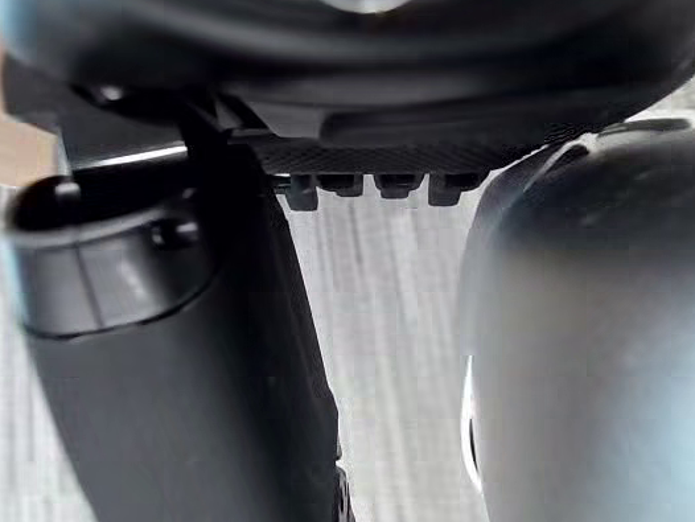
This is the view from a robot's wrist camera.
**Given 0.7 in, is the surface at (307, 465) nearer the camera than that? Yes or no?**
No.

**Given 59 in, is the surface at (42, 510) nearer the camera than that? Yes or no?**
Yes.

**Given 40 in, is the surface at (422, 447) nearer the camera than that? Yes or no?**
Yes.

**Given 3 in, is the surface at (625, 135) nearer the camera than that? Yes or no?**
No.

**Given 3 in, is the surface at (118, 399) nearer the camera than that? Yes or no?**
Yes.

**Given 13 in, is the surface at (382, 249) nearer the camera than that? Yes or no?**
No.

